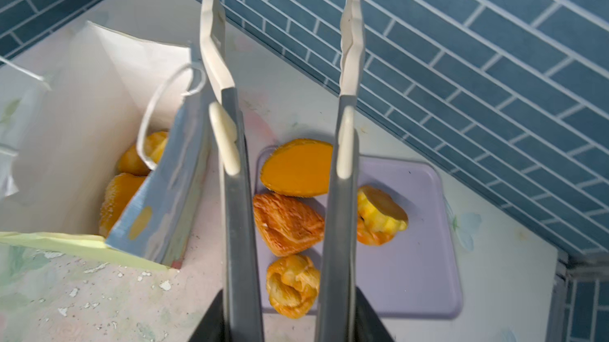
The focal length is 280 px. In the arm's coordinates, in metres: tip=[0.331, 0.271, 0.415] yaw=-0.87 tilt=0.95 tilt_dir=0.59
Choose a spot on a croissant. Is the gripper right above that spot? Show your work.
Croissant: at (293, 276)
Going straight down, the gripper lands at: (243, 296)
Error right in the picture ≈ 0.072 m
Error up in the picture ≈ 0.026 m
Picture right, in the arm's axes = (cos(yaw), sin(yaw)) = (cos(-0.87), sin(-0.87)) = (0.645, -0.764)
Picture up, in the arm's axes = (-sin(yaw), cos(yaw)) = (0.764, 0.645)
Move = error right * picture right + error up * picture up = 0.072 * (0.645, -0.764) + 0.026 * (0.764, 0.645) = (0.066, -0.038) m
New position = tip + move = (0.331, 0.271) + (0.066, -0.038) = (0.397, 0.233) m
Distance to move = sqrt(0.066^2 + (-0.038)^2) = 0.076 m
Lined up (within 0.02 m)? 0.076 >= 0.02, so no
